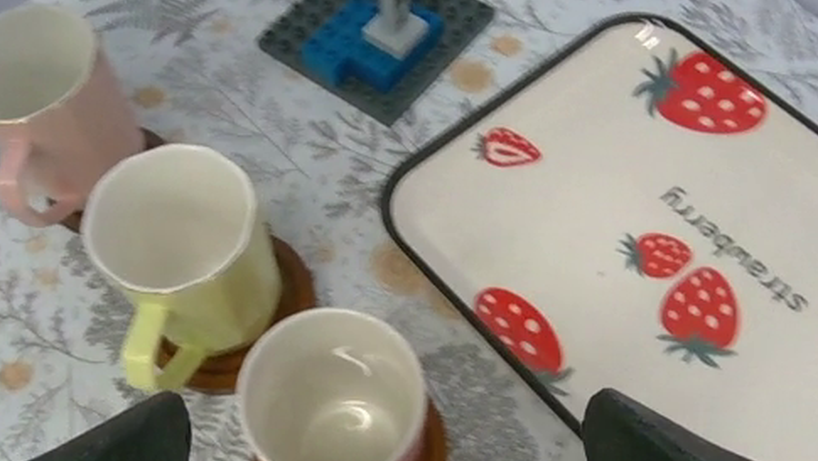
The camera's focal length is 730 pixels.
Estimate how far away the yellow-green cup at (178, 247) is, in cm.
38.2
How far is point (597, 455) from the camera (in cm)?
14.0
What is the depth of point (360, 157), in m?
0.503
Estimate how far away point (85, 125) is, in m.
0.405
